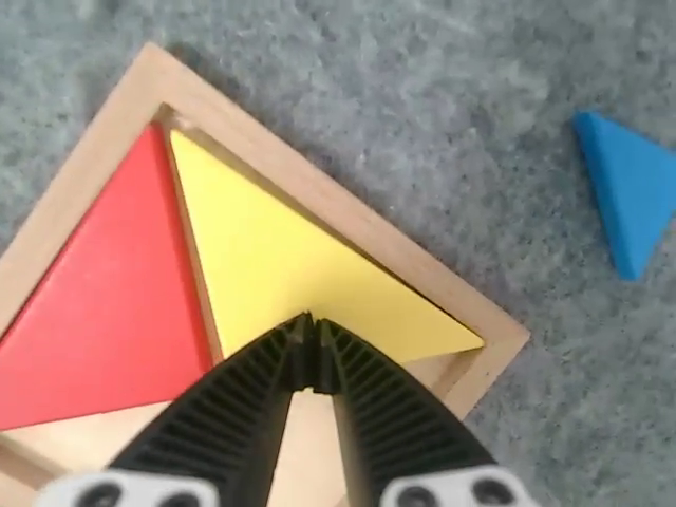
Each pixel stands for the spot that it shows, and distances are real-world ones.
[request] how far is it pixel <605, 125> to pixel <135, 378>
[reply] 0.136 m
[request] how far is it pixel <111, 163> to pixel <376, 82>
[reply] 0.067 m
[request] how far is it pixel <232, 410> to pixel <12, 351>
[reply] 0.066 m
[request] Let me know the depth of pixel <135, 378>.
[reply] 0.121 m
[request] Work out how far pixel <63, 254> is from the camera's viewpoint.
[reply] 0.114 m
[request] does pixel <111, 163> exceed 0.2 m in distance from the camera
(Y/N)
[reply] N
[request] How far off is pixel <12, 351> from whoever took this picture?
[reply] 0.117 m
